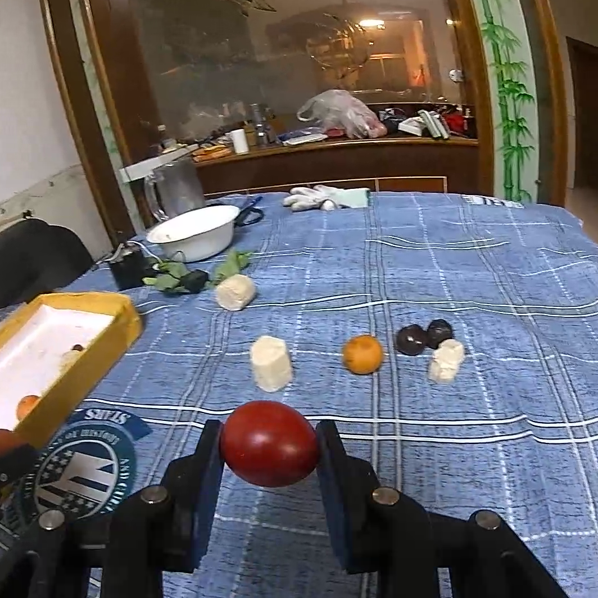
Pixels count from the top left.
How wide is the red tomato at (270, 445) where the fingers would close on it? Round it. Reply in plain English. To fit around the red tomato at (270, 445), the fingers should spread 0.03 meters.
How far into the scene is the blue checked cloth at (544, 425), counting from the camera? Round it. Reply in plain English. The distance between the lens and the blue checked cloth at (544, 425) is 0.18 meters.
